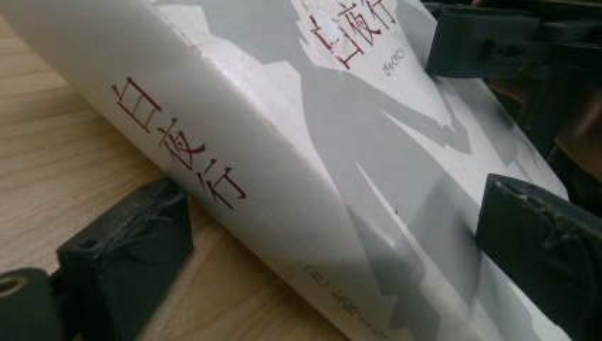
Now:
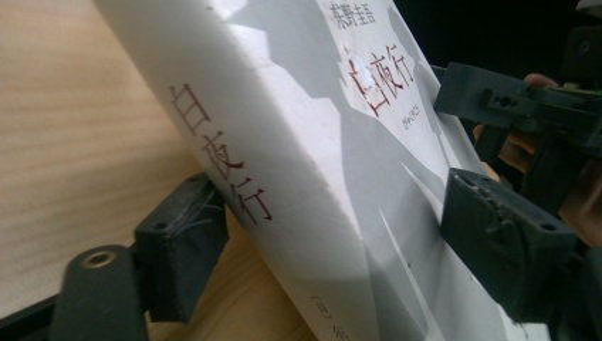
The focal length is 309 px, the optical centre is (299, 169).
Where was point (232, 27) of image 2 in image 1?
moved
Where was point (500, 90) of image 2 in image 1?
moved
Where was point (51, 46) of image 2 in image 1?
out of view
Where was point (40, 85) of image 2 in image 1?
out of view
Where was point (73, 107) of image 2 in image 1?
out of view
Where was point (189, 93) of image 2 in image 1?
moved
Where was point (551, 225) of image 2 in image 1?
on the gripper
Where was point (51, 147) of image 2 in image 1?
out of view
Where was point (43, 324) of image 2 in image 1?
on the gripper
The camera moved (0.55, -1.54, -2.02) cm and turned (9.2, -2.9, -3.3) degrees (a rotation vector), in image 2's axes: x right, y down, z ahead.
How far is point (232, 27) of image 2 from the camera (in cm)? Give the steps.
Match in image 1: it moved, so can't triangulate
Depth by eye ~ 6.6 cm
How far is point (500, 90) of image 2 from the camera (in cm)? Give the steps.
Match in image 1: it moved, so can't triangulate
Depth by eye ~ 15.4 cm
